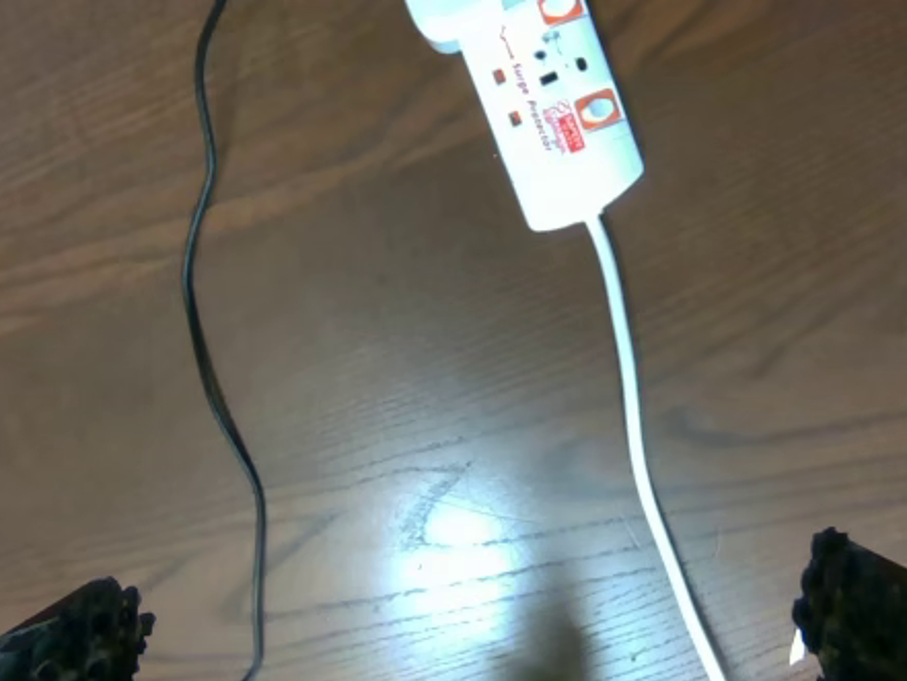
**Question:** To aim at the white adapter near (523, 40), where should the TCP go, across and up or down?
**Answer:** Right by 1.5 inches, up by 3.2 inches

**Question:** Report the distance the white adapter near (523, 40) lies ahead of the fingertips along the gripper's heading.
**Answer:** 11.5 inches

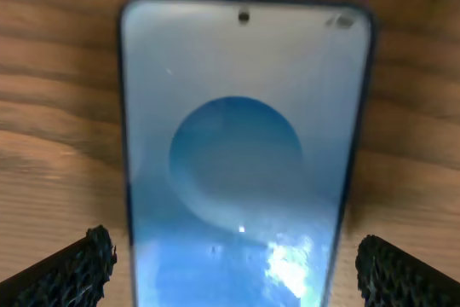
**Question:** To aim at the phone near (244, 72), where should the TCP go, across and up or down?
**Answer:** Right by 0.2 inches, up by 2.2 inches

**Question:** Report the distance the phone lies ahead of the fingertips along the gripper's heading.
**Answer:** 0.9 inches

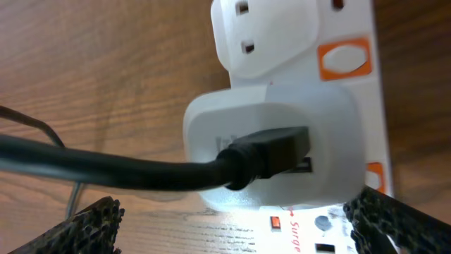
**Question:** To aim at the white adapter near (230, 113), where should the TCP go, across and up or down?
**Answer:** Right by 0.1 inches, up by 1.6 inches

